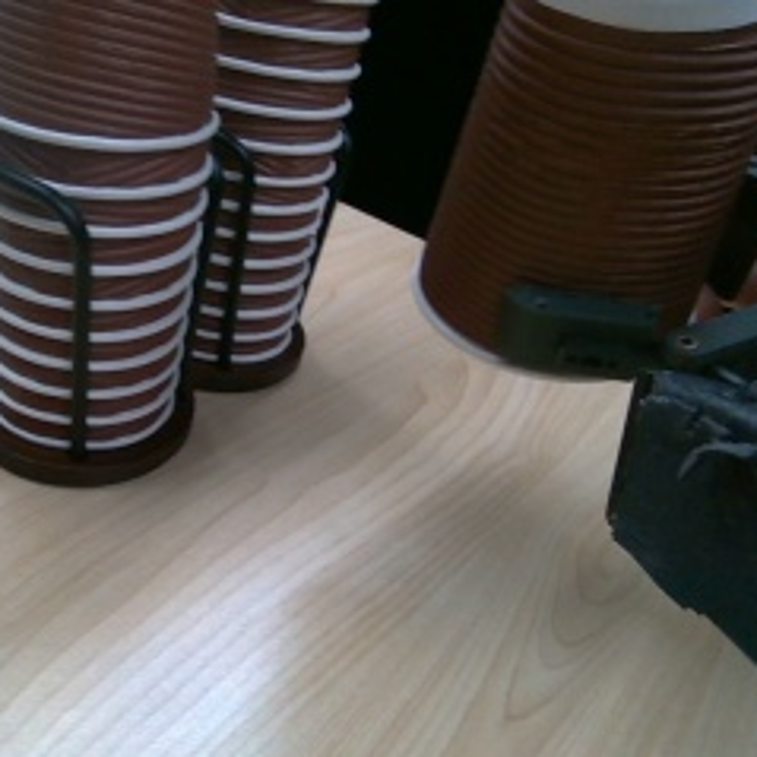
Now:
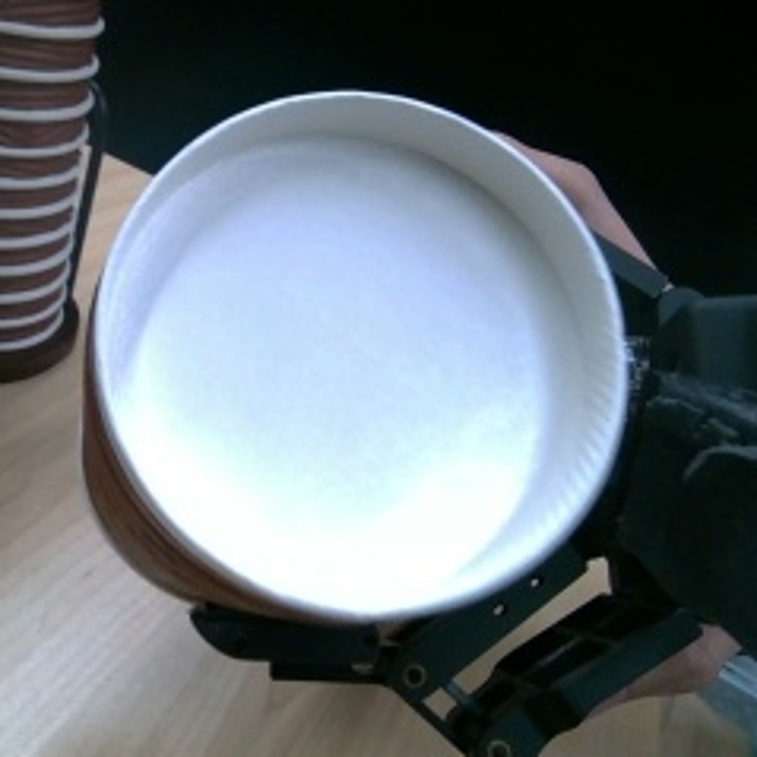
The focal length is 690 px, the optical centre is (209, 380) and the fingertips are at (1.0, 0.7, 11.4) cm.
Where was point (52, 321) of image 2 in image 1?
[282, 339]
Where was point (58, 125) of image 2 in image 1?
[312, 158]
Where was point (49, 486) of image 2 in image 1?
[285, 486]
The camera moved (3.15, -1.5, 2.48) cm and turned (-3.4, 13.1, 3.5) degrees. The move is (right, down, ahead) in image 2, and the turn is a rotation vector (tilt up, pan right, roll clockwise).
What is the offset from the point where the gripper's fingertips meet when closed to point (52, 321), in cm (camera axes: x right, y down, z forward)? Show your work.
In image 1: (282, 339)
Lens distortion: small
Corrected for the turn = (282, 339) rotated by (3.4, -13.1, -3.5) degrees = (120, 298)
Disparity in x = 120 - 52 = 68 px
Pixels from centre = 120 - 209 = -89 px
Depth = (focal length * move right - pixels from centre * move ahead) / disparity = (690 * 3.15 - (-89) * 2.48) / 68 = (2173.5 - (-220.72)) / 68 = 2394.22 / 68 = 35.2 cm
Right of the camera = (x - centre x) * depth / focal length = (52 - 209) * 35.2 / 690 = -8.0 cm
Down from the camera = (y - centre y) * depth / focal length = (321 - 380) * 35.2 / 690 = -3.0 cm
Offset = (right, down, depth) - fingertips = (-8.0, -3.0, 35.2) - (1.0, 0.7, 11.4) = (-9.0, -3.7, 23.8) cm
Would closing now pinch that exact spot? no
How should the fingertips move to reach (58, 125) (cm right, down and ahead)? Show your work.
In image 1: (312, 158)
Lens distortion: small
Corrected for the turn = (312, 158) rotated by (3.4, -13.1, -3.5) degrees = (139, 112)
Disparity in x = 139 - 58 = 81 px
Pixels from centre = 139 - 209 = -70 px
Depth = (focal length * move right - pixels from centre * move ahead) / disparity = (690 * 3.15 - (-70) * 2.48) / 81 = (2173.5 - (-173.6)) / 81 = 2347.1 / 81 = 29.0 cm
Right of the camera = (x - centre x) * depth / focal length = (58 - 209) * 29.0 / 690 = -6.3 cm
Down from the camera = (y - centre y) * depth / focal length = (125 - 380) * 29.0 / 690 = -10.7 cm
Offset = (right, down, depth) - fingertips = (-6.3, -10.7, 29.0) - (1.0, 0.7, 11.4) = (-7.3, -11.4, 17.6) cm
Would closing now pinch that exact spot? no
